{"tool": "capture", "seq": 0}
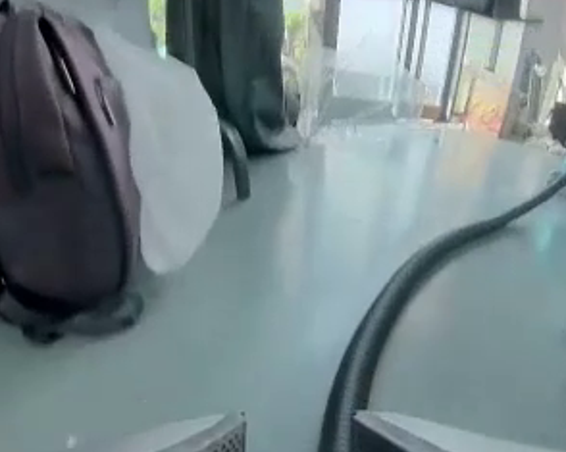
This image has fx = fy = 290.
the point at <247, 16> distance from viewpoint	688 mm.
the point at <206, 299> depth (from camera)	380 mm.
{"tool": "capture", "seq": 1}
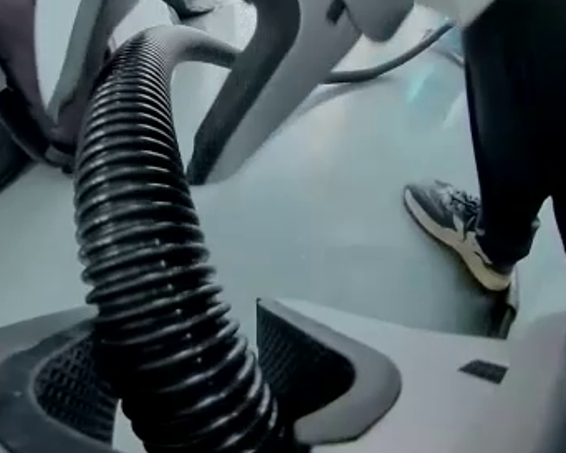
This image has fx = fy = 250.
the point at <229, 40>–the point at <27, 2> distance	720 mm.
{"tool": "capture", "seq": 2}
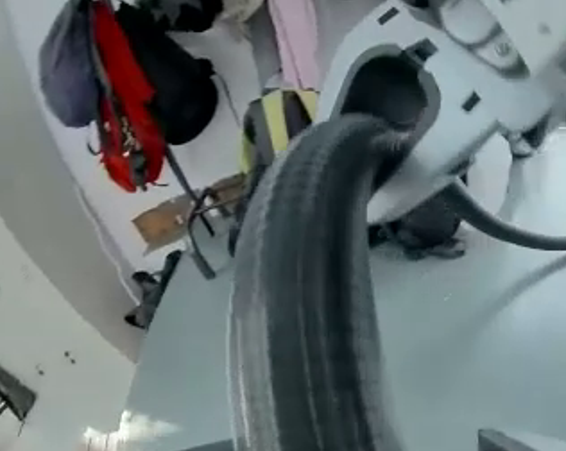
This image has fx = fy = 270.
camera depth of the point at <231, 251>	759 mm.
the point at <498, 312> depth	382 mm.
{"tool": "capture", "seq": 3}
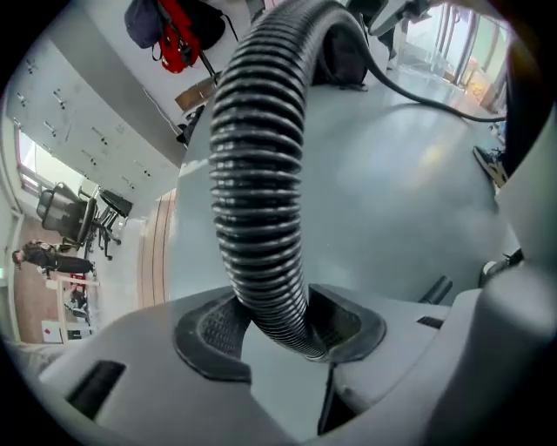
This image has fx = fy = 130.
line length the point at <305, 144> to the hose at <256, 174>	355 mm.
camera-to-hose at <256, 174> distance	45 mm.
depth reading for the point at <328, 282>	205 mm.
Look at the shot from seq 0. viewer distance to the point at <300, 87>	1263 mm.
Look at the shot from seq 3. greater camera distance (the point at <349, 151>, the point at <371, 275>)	The point at <349, 151>.
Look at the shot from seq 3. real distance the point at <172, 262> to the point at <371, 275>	454 mm.
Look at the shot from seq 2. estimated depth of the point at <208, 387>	508 mm.
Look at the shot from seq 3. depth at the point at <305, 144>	330 mm.
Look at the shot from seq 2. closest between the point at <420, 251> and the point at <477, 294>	The point at <477, 294>.
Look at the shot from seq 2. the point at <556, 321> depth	303 mm.
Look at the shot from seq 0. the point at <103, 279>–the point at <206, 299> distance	140 mm.
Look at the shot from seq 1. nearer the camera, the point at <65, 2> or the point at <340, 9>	The point at <65, 2>.
